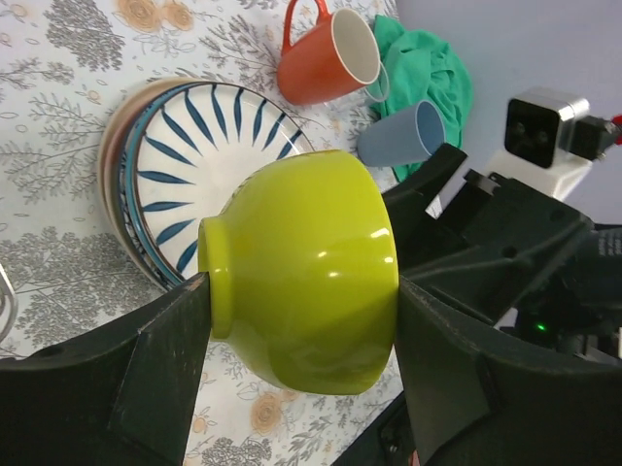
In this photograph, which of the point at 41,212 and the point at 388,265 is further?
the point at 41,212

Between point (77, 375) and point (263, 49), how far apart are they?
0.46 m

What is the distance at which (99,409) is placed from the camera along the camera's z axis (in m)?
0.07

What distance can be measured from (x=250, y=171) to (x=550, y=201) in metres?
0.24

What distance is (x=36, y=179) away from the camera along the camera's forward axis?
10.93 inches

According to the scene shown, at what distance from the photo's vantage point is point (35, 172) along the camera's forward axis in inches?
10.93

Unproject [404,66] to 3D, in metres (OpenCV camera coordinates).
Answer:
(0.148, -0.249, 0.555)

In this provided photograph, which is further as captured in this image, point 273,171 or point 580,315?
point 580,315

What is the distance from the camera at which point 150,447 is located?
90 millimetres

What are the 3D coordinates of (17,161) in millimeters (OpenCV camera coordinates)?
(-205, -54, 271)

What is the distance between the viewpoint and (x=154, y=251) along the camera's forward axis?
0.27 metres

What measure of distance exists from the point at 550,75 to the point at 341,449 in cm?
63.7

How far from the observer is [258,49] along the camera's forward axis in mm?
442

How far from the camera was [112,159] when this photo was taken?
0.940 feet

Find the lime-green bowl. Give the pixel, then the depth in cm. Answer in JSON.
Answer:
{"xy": [301, 266], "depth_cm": 12.5}

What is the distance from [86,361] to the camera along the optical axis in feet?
0.21

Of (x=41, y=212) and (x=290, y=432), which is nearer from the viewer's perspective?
(x=41, y=212)

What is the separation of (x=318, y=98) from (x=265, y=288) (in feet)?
1.18
